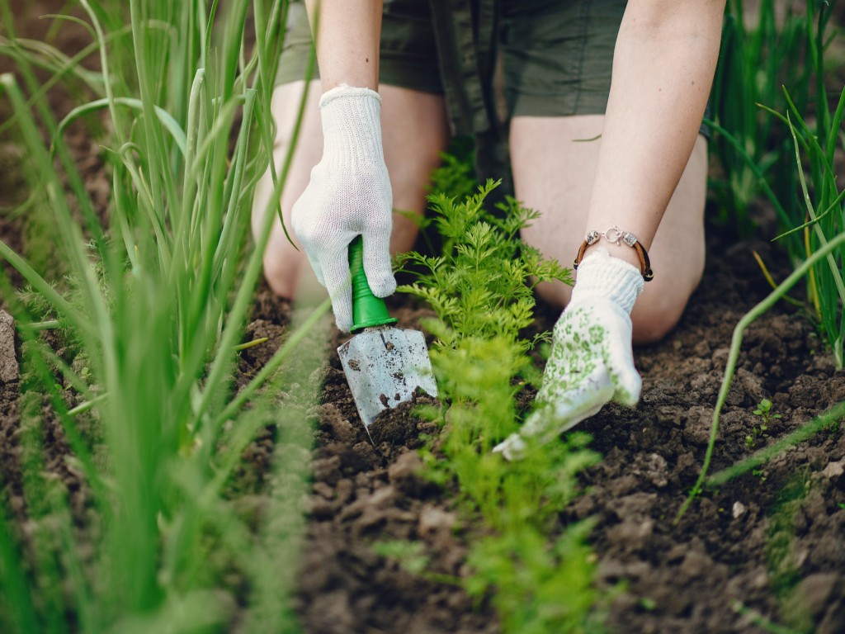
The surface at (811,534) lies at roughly 78 centimetres from the camera.
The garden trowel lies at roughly 89 centimetres from the camera.
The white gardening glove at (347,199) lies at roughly 92 centimetres from the camera.
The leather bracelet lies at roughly 89 centimetres from the camera.
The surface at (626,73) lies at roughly 92 centimetres from the camera.
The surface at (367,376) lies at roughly 89 centimetres from the camera.
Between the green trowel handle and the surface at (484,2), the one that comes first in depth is the green trowel handle.
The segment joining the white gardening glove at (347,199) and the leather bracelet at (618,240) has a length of 22 centimetres.
